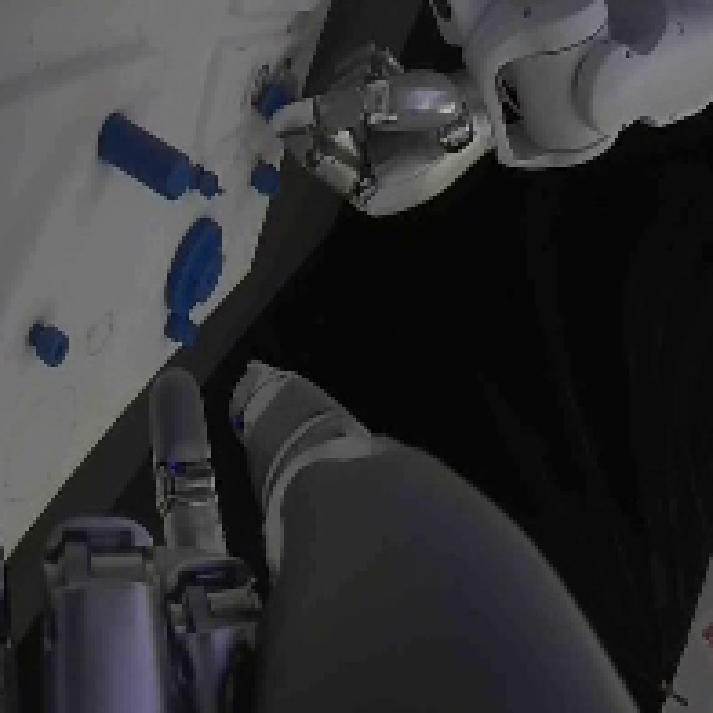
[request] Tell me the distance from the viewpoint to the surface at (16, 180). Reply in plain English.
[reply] It's about 13.8 cm away.
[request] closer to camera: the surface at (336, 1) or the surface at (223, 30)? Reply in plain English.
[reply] The surface at (223, 30) is closer.
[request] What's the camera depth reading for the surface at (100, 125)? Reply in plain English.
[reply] Close to 16.9 cm.
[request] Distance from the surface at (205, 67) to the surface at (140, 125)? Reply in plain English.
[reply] They're about 7.0 cm apart.
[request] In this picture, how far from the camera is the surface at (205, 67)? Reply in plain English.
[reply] The camera is 24.7 cm from the surface at (205, 67).
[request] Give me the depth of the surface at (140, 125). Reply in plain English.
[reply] Looks like 19.5 cm.
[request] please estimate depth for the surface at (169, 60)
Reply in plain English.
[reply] It's 21.3 cm away.
